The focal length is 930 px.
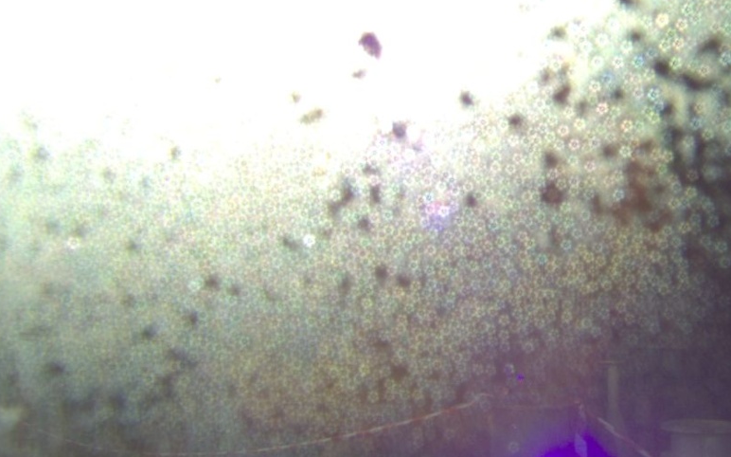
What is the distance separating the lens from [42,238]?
1179cm

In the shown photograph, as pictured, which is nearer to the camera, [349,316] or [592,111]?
[349,316]

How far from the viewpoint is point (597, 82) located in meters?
14.1

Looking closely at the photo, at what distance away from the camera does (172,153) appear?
22375 millimetres

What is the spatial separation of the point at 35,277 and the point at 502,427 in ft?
22.0

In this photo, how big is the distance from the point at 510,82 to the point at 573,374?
21.6ft

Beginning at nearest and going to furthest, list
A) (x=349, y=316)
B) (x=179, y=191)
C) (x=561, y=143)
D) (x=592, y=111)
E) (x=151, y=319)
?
(x=151, y=319) < (x=349, y=316) < (x=179, y=191) < (x=592, y=111) < (x=561, y=143)

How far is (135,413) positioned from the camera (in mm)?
8422

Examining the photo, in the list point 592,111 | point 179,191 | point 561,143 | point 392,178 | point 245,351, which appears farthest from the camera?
point 392,178

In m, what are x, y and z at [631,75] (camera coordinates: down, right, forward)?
(-2.20, 3.97, 13.64)

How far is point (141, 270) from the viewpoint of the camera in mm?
11967

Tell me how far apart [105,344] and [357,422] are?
9.27ft

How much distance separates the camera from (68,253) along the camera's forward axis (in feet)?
37.2

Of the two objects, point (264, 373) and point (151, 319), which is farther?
point (151, 319)

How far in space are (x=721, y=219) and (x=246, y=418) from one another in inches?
568

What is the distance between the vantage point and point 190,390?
23.0 ft

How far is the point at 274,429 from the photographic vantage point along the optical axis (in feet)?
23.2

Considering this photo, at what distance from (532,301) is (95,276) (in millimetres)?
8946

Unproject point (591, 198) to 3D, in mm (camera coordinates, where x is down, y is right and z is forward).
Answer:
(-650, 5079, 20431)

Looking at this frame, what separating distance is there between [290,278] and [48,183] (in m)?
6.01

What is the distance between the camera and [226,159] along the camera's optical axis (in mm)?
21453

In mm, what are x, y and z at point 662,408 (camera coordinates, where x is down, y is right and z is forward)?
(1773, 3054, 9199)

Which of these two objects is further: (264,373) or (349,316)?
(349,316)
